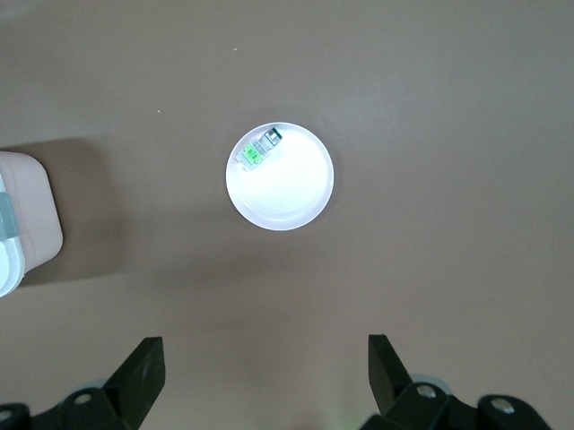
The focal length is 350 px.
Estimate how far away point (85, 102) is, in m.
0.599
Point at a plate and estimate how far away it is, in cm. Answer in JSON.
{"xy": [280, 196], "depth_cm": 61.5}
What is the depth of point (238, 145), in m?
0.588
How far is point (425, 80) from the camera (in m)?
0.577
